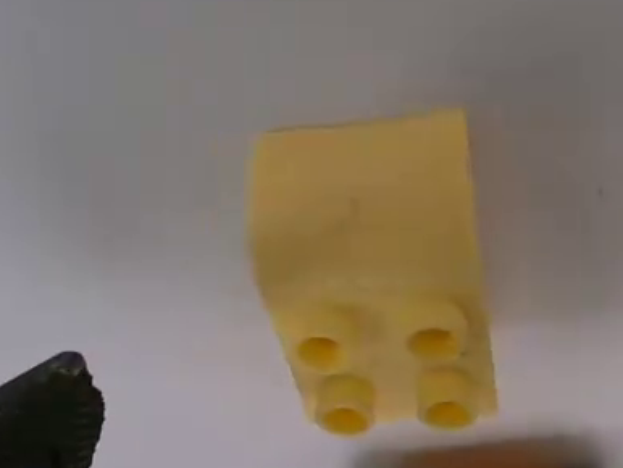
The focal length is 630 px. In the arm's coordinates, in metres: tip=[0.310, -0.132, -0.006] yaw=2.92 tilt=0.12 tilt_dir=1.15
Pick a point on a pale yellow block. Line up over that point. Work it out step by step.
Pale yellow block: at (365, 228)
Spot straight below the gripper: (390, 372)
Error right in the picture ≈ -0.003 m
Error up in the picture ≈ 0.027 m
Picture right, in the arm's axes = (cos(yaw), sin(yaw)) = (cos(2.92), sin(2.92)) = (-0.976, 0.220)
Picture up, in the arm's axes = (-sin(yaw), cos(yaw)) = (-0.220, -0.976)
Move = error right × picture right + error up × picture up = -0.003 × (-0.976, 0.220) + 0.027 × (-0.220, -0.976) = (-0.003, -0.027) m
Target = tip + move = (0.310, -0.132) + (-0.003, -0.027) = (0.307, -0.159) m
Length of the move = √((-0.003)² + (-0.027)²) = 0.027 m
Lined up before moving (within 0.02 m)? 0.027 ≥ 0.02, so no
